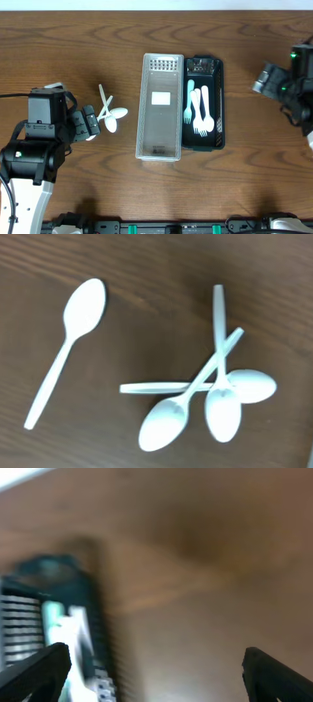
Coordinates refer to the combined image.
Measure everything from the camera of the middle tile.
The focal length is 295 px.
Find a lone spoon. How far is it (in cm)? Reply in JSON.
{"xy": [64, 347], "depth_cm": 31.0}
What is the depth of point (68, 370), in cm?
30.8
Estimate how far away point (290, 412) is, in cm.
32.4
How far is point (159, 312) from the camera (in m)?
0.326
